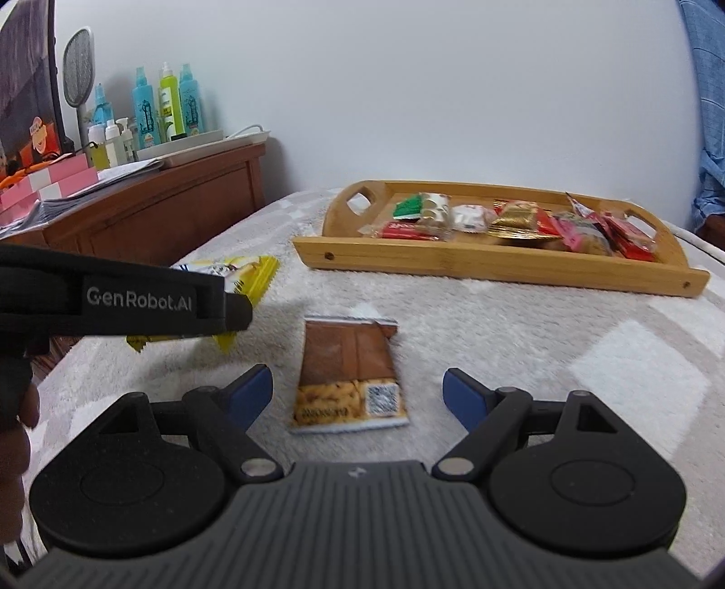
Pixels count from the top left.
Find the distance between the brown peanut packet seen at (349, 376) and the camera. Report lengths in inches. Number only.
6.5
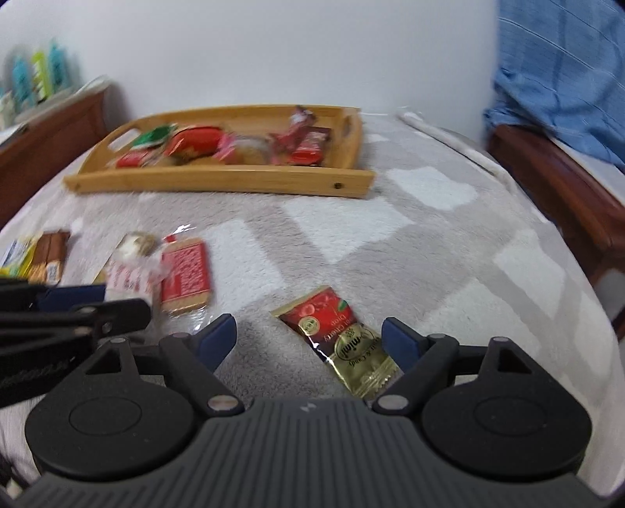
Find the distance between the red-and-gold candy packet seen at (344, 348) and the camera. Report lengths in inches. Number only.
6.0
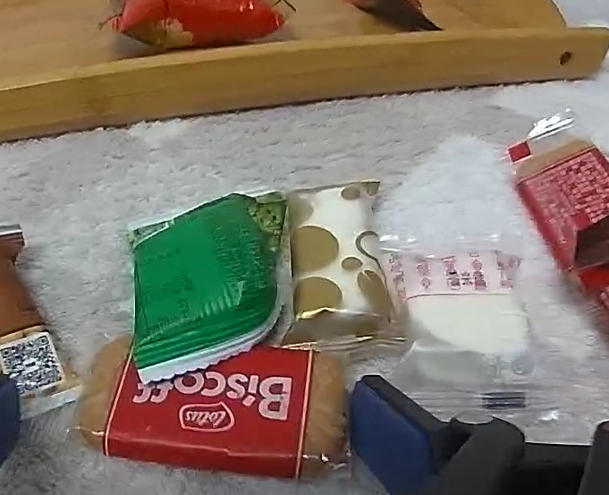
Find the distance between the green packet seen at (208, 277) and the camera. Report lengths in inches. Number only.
6.6
